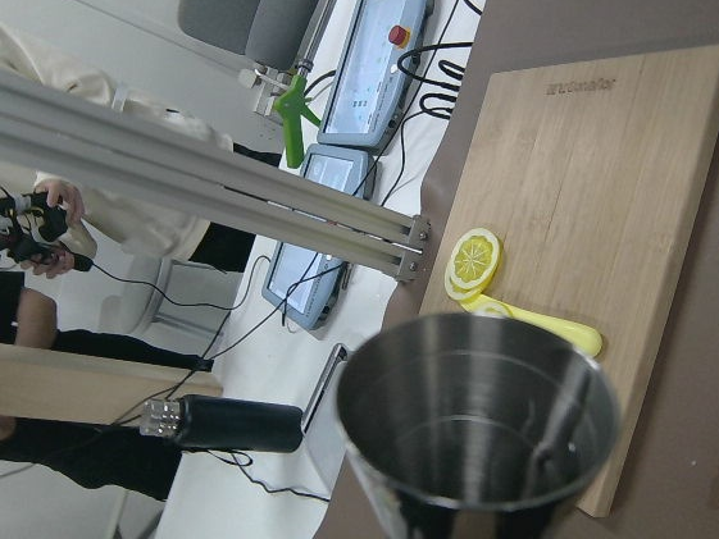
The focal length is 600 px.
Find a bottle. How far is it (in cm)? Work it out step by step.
Pixel: (200, 423)
Edges: (141, 419), (300, 426)
Size in the image = sqrt((300 - 141)^2 + (426 - 419)^2) = 159 px
Actual size: about 22.3 cm
Distance from the camera = focal length * actual size / size in the image = 600 * 22.3 / 159 = 84.2 cm
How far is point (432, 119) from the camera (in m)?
0.861
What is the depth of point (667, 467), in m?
0.376
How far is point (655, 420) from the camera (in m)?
0.389
